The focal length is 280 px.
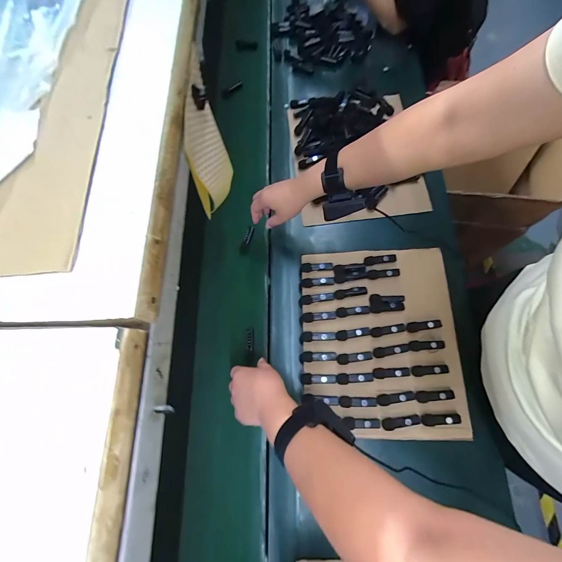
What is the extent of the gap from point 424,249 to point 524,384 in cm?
30.1

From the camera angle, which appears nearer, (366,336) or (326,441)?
(326,441)

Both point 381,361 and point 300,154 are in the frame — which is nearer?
point 381,361

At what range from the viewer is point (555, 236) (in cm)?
122.4

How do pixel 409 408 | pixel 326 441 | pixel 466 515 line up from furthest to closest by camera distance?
1. pixel 409 408
2. pixel 326 441
3. pixel 466 515

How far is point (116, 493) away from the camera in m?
0.121

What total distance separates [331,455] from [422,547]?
10.3cm

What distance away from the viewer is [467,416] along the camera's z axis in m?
0.489

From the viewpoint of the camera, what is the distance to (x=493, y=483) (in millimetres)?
462

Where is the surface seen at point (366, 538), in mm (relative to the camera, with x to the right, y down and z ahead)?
(66, 198, 214)

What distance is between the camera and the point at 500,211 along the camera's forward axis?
0.754 metres

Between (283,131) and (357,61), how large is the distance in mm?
292

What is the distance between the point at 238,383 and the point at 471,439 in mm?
418

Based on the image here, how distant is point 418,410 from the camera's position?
492 mm

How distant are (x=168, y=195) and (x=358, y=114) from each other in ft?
2.172

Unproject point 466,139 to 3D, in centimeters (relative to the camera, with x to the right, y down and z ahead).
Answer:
(21.0, -16.1, 31.7)

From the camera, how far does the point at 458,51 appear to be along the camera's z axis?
929mm

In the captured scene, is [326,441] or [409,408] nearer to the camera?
[326,441]

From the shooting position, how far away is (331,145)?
65.0 centimetres

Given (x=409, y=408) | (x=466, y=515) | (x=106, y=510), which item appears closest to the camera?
(x=106, y=510)

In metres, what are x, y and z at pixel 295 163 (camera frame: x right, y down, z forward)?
(0.036, -0.292, 0.695)

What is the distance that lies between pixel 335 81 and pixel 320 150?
31.2cm

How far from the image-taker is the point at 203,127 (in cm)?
29.1
